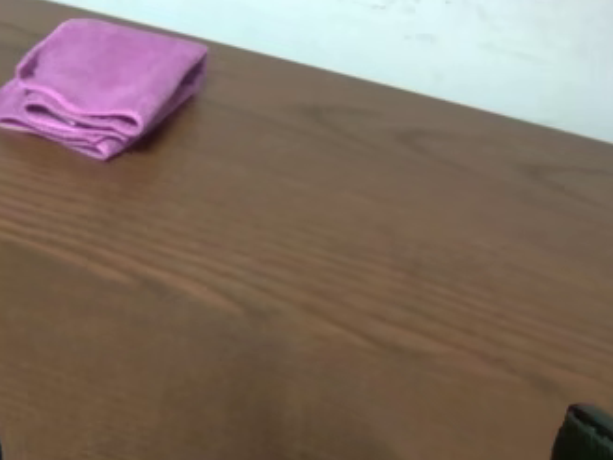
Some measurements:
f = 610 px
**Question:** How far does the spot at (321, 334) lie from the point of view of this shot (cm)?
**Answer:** ~33.4 cm

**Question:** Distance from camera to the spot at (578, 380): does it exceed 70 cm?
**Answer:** no

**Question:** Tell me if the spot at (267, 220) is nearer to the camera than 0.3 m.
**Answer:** no

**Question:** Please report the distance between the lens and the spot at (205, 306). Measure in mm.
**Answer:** ~331 mm

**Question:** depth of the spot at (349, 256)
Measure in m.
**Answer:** ~0.393 m

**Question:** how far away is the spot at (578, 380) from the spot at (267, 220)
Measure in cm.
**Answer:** ~20.8 cm

